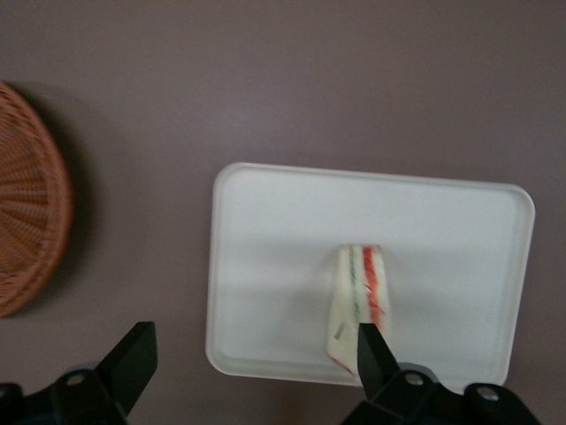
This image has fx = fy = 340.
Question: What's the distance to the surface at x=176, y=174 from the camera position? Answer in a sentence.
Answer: The surface at x=176, y=174 is at a depth of 415 millimeters.

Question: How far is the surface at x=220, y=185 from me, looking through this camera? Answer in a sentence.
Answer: The depth of the surface at x=220, y=185 is 411 millimeters.

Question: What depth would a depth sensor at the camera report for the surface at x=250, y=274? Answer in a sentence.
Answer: From the lens, the surface at x=250, y=274 is about 426 millimeters away.

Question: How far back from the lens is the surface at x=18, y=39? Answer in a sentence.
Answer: From the lens, the surface at x=18, y=39 is about 399 millimeters away.

